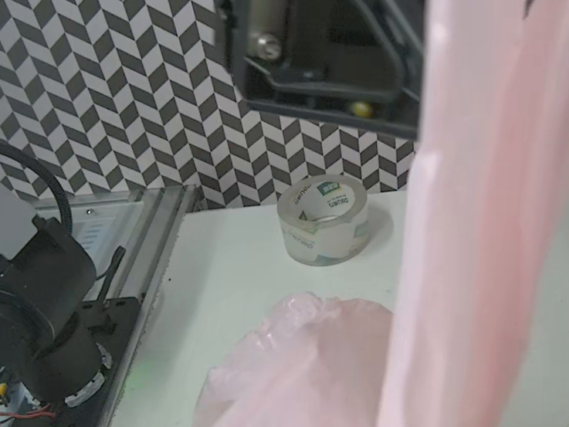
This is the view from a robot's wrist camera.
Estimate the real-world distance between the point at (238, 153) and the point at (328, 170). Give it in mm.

Close to 124mm.

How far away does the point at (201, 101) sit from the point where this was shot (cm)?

It's about 69.9cm away.

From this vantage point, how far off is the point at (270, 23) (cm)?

I'd estimate 16.9cm.

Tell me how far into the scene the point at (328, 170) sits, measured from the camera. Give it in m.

The depth is 0.722m.

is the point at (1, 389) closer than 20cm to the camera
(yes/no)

no

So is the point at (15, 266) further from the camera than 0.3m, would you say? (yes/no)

yes

